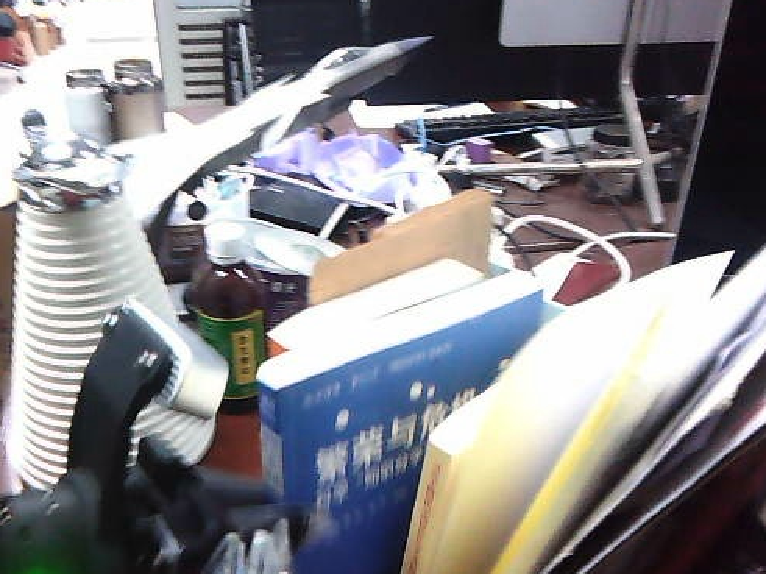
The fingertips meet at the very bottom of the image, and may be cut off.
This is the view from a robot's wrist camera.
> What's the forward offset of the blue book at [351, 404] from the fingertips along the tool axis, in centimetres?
19.6 centimetres
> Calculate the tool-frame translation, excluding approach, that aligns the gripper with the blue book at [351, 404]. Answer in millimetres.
right 26 millimetres / down 148 millimetres
